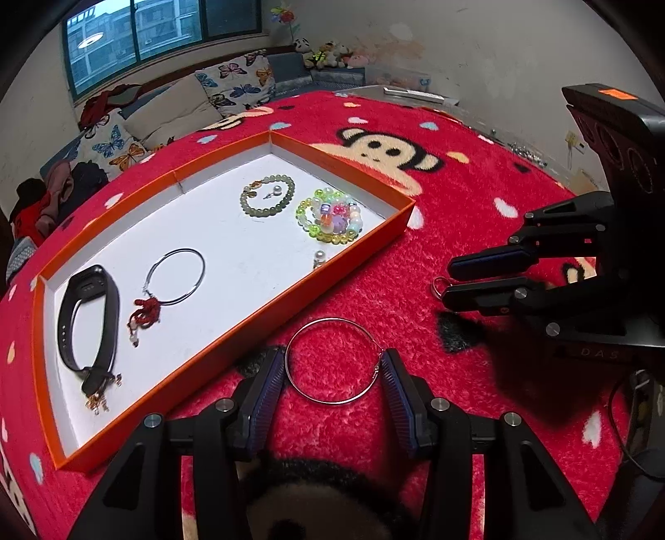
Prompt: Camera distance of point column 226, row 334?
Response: 10.5 centimetres

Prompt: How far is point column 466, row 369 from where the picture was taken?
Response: 12.6 centimetres

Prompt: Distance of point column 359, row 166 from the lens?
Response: 24.6 centimetres

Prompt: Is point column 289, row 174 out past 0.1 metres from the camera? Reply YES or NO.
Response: YES

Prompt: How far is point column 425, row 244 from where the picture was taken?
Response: 18.4 centimetres

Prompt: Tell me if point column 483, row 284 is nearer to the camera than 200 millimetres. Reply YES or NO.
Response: YES

